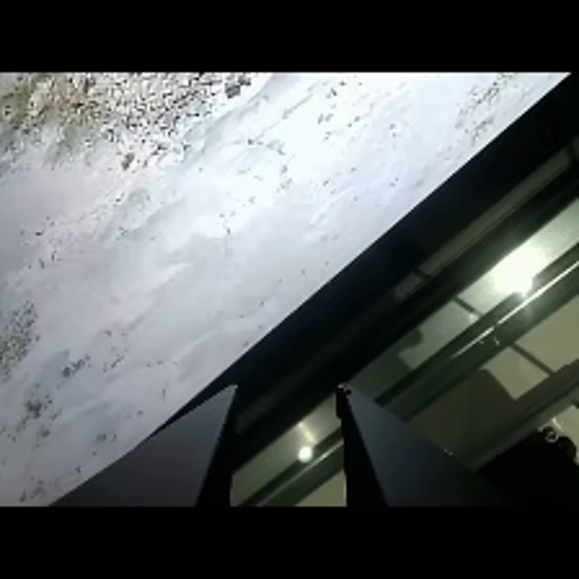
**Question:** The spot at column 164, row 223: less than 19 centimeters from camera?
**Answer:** no

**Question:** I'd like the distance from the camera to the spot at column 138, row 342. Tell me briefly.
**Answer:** The spot at column 138, row 342 sits about 44.9 centimeters away.

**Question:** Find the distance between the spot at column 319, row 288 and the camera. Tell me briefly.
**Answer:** I'd say 41.9 centimeters.

